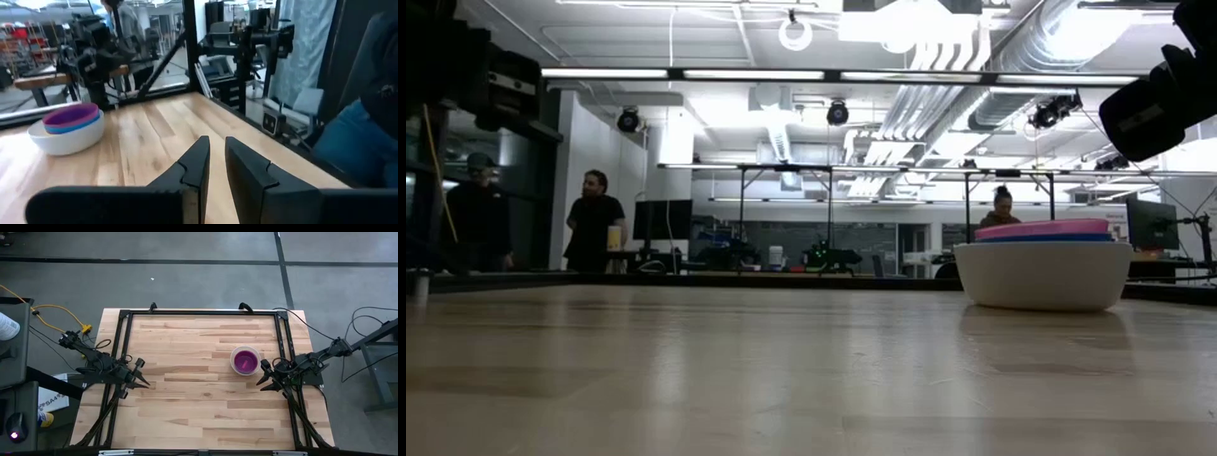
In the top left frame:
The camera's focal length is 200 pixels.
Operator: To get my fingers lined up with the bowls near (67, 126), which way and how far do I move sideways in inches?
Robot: Left: 11.7 inches.
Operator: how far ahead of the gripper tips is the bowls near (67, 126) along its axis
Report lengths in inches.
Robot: 11.6 inches.
